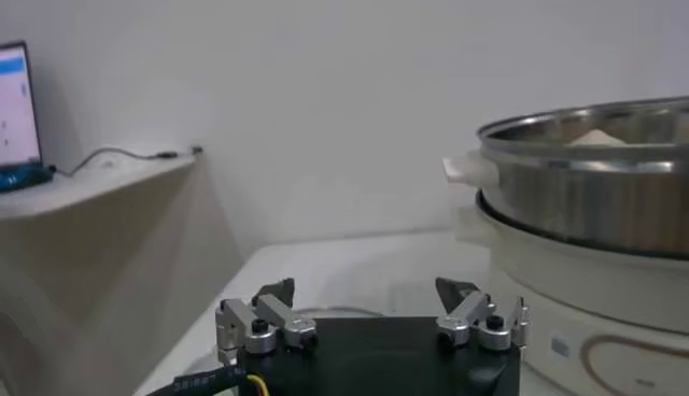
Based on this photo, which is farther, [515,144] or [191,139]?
[191,139]

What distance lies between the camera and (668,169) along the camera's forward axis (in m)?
0.21

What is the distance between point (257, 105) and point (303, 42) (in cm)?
14.6

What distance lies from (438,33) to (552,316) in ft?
1.60

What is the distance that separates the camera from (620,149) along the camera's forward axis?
0.22 m

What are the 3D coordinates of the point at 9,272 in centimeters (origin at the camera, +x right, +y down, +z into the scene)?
(-80.9, 17.0, 83.7)

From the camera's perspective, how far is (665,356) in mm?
242

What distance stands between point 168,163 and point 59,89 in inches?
12.64

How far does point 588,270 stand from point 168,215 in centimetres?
75.5

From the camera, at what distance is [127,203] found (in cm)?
76.0

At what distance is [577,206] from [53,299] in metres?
1.09

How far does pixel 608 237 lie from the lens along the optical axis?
0.24 meters

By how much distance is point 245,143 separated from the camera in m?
0.70

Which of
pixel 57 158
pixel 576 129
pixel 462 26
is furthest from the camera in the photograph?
pixel 57 158

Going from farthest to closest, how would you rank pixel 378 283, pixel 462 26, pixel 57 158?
pixel 57 158 > pixel 462 26 > pixel 378 283

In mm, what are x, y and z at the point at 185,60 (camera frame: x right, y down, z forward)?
(-311, -270, 674)

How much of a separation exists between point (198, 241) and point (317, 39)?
1.589ft

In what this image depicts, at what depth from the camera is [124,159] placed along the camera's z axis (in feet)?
2.22

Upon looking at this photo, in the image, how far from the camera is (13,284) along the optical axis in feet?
2.77

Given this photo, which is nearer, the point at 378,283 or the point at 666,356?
the point at 666,356

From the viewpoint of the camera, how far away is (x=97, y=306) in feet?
2.75

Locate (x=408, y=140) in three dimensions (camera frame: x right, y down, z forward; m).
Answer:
(0.114, -0.114, 0.665)

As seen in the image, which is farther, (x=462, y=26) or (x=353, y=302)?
(x=462, y=26)
